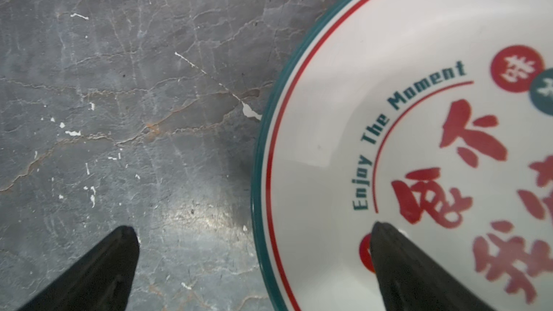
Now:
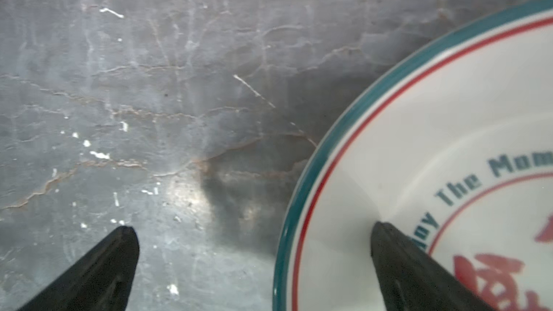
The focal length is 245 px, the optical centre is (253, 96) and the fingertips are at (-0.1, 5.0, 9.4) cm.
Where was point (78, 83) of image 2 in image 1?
[54, 76]
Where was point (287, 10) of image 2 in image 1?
out of view
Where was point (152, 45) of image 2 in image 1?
[111, 38]
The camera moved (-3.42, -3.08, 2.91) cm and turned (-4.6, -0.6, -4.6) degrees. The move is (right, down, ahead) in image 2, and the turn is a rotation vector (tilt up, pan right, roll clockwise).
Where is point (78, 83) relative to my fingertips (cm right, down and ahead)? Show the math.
In image 1: (54, 76)
Lens distortion: small
Without the rotation = (54, 76) rotated by (4.6, 0.6, 4.6) degrees = (59, 40)
Disparity in y = 40 - 83 = -43 px
Pixels from centre = 40 - 96 = -56 px
Depth = (focal length · move down - pixels from centre · move ahead) / disparity = (245 · (-3.08) - (-56) · 2.91) / (-43) = (-754.6 - (-162.96)) / (-43) = -591.64 / (-43) = 13.8 cm
Right of the camera = (x - centre x) · depth / focal length = (78 - 253) · 13.8 / 245 = -9.9 cm
Down from the camera = (y - centre y) · depth / focal length = (83 - 96) · 13.8 / 245 = -0.7 cm
Offset = (right, down, depth) - fingertips = (-9.9, -0.7, 13.8) - (-0.1, 5.0, 9.4) = (-9.8, -5.7, 4.4) cm
Would the fingertips close on that exact spot? no
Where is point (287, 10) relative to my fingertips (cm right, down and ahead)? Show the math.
In image 1: out of view, so can't triangulate
Estimated depth ≈ 10.9 cm
Right of the camera ≈ 1.5 cm
Down from the camera ≈ -3.6 cm
Offset = (right, down, depth) - fingertips = (1.5, -3.6, 10.9) - (-0.1, 5.0, 9.4) = (1.6, -8.6, 1.5) cm
Would the fingertips close on that exact spot? no
